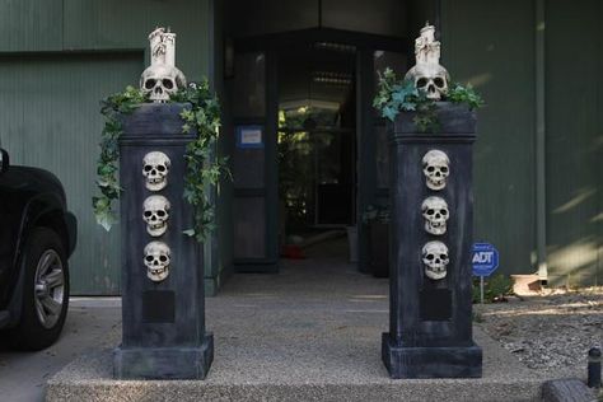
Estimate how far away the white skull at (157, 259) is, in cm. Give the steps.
Edges: (157, 240), (156, 282)
Real size: about 25.0 cm
Size in pixels = sqrt((157 - 156)^2 + (282 - 240)^2) = 42 px
Focal length: about 740 px
Distance = focal length * real size / size in pixels = 740 * 25.0 / 42 = 440.5 cm
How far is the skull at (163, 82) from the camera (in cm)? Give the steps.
Edges: (140, 82), (187, 82)
Real size: about 29.1 cm
Size in pixels = 187 - 140 = 47 px
Distance = focal length * real size / size in pixels = 740 * 29.1 / 47 = 458.2 cm
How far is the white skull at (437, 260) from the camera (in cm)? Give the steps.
Edges: (435, 240), (435, 280)
Real size: about 24.1 cm
Size in pixels = 280 - 240 = 40 px
Distance = focal length * real size / size in pixels = 740 * 24.1 / 40 = 445.9 cm
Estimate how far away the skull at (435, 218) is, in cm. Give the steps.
Edges: (435, 195), (435, 235)
Real size: about 24.0 cm
Size in pixels = 235 - 195 = 40 px
Distance = focal length * real size / size in pixels = 740 * 24.0 / 40 = 444.0 cm
